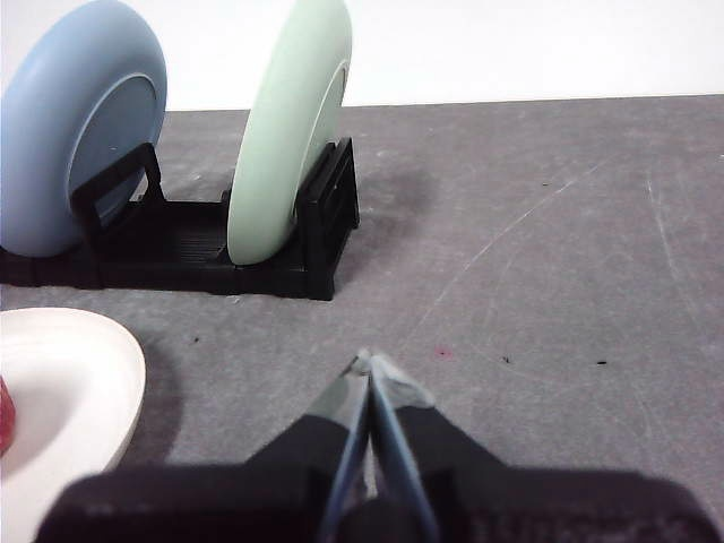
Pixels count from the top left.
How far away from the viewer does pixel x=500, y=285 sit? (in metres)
0.363 metres
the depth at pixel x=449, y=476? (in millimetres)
60 millimetres
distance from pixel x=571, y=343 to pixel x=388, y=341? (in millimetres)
111 millimetres
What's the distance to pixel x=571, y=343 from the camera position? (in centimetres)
30.9 centimetres
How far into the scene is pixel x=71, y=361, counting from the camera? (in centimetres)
31.0 centimetres
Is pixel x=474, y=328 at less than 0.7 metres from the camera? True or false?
true
